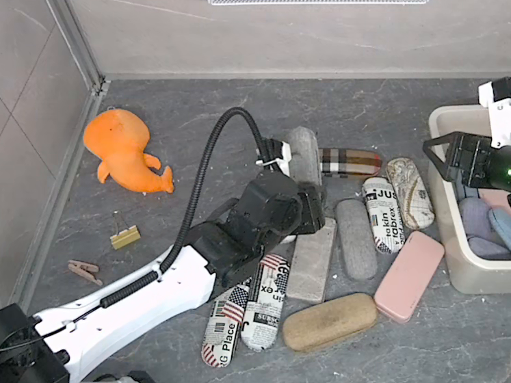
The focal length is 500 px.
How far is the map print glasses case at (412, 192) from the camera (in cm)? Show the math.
Physical size ~ 15.8 cm
Edges: (399, 156), (424, 228)
Size in pixels = sqrt((424 - 399)**2 + (228 - 156)**2) = 76 px
Depth = focal length * physical size / size in pixels = 500 * 15.8 / 76 = 103.9 cm
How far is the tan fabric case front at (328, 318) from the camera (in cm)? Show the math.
Physical size ~ 16.4 cm
Edges: (282, 333), (375, 303)
Size in pixels = sqrt((375 - 282)**2 + (333 - 303)**2) = 98 px
Depth = focal length * physical size / size in pixels = 500 * 16.4 / 98 = 83.7 cm
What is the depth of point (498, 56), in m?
1.233
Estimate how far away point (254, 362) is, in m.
0.818
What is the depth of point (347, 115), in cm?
115.5
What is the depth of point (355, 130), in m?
1.133
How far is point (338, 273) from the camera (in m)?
0.912
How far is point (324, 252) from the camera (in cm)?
90.7
